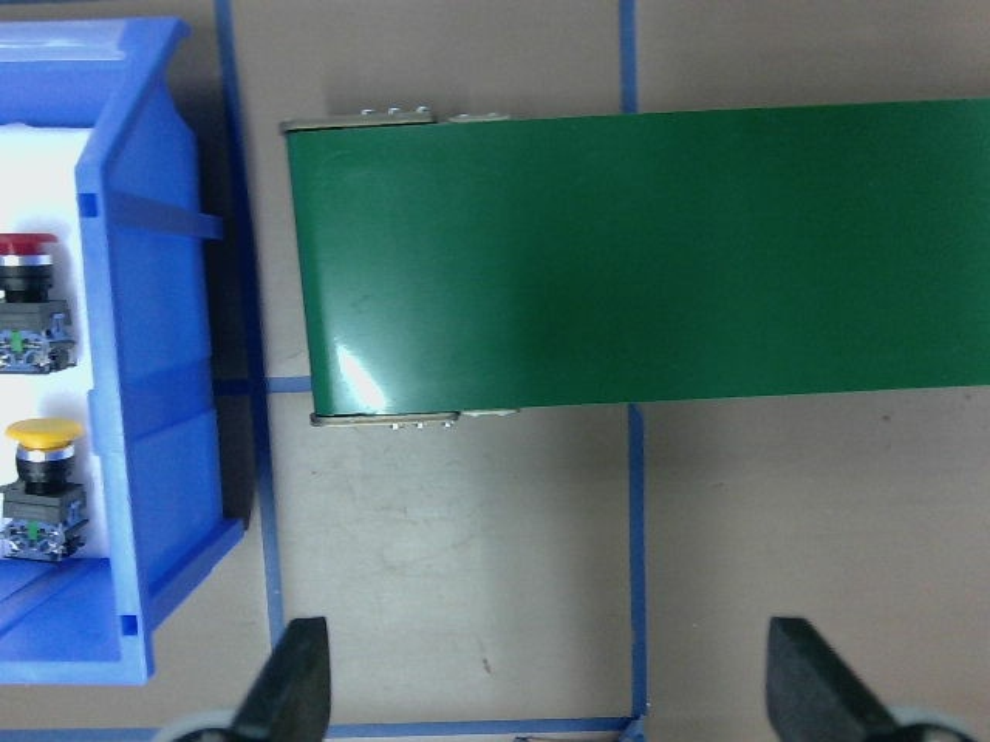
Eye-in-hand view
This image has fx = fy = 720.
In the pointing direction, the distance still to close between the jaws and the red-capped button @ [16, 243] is 0.23 m.
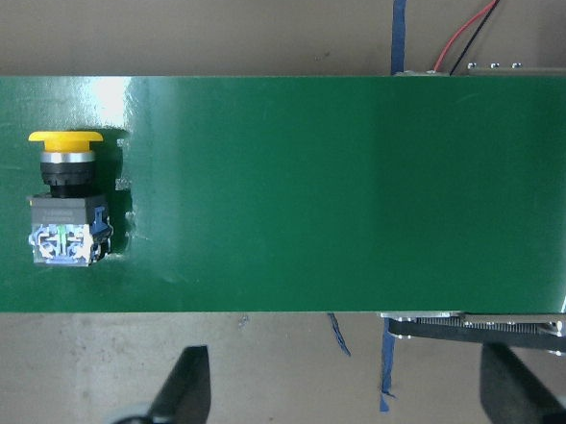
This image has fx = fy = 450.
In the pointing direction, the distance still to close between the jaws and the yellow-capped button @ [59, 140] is 0.12 m.
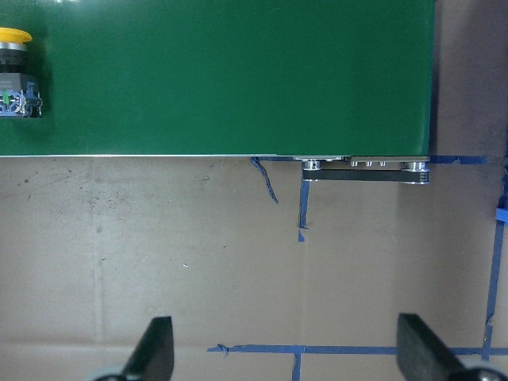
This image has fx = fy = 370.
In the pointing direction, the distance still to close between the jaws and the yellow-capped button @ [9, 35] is 0.19 m.
